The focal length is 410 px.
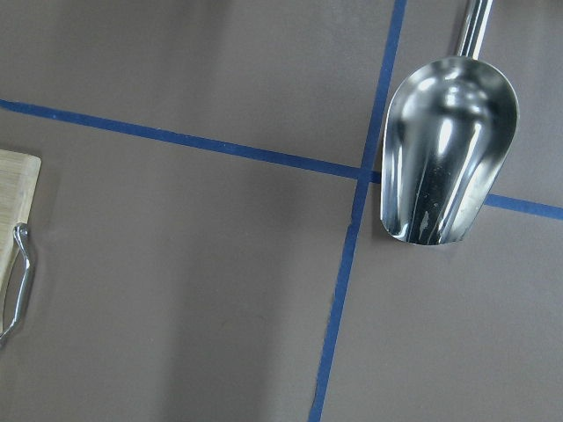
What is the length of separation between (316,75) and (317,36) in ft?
0.116

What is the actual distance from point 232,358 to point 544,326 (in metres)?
0.263

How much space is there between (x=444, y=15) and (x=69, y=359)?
450 mm

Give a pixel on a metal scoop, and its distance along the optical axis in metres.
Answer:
(447, 158), 0.323 metres

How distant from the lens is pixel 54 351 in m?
0.361

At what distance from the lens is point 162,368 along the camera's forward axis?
354mm

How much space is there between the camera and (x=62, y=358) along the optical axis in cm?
36.0

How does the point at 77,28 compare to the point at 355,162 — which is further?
the point at 77,28

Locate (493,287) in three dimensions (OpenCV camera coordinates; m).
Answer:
(0.177, 0.066, 0.340)

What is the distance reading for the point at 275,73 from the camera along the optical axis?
1.190 feet

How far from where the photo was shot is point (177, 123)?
0.366 metres

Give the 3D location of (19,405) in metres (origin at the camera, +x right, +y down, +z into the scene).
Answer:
(-0.234, 0.175, 0.360)

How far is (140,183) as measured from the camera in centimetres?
36.5

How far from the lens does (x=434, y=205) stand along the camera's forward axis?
1.079 ft

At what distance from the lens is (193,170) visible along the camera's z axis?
362mm

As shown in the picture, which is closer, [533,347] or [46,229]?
[533,347]

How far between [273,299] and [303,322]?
0.032 m
